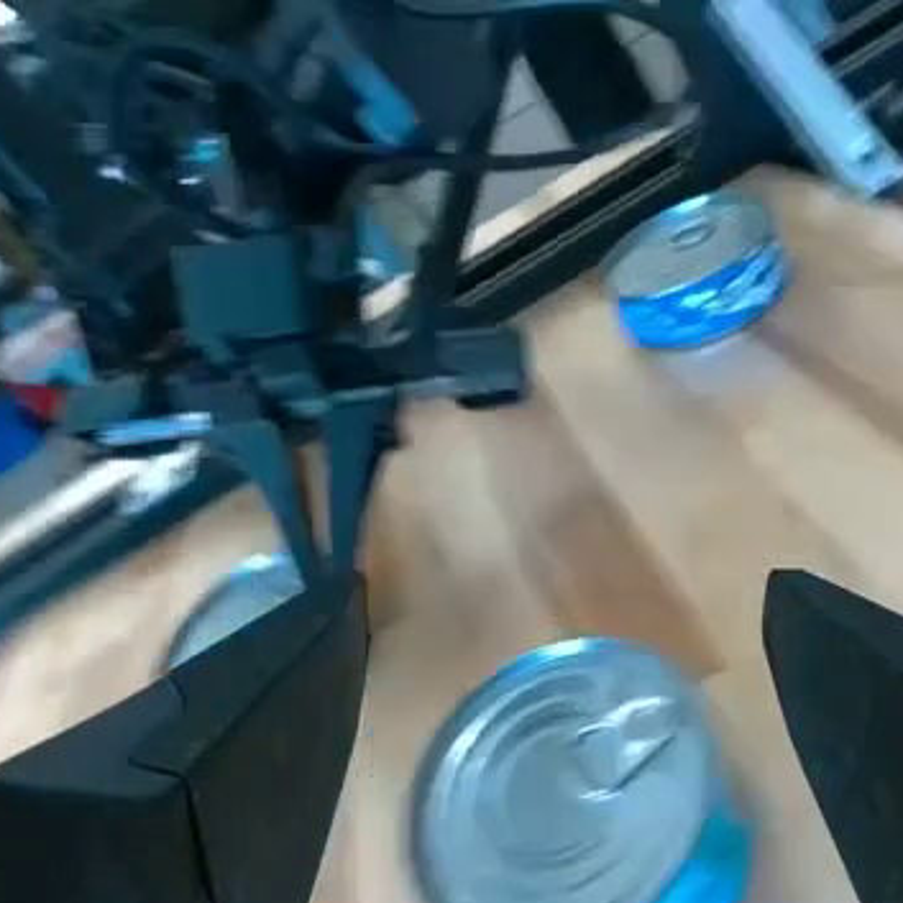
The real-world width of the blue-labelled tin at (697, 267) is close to 8 centimeters.
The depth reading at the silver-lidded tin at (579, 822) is 20 centimeters.
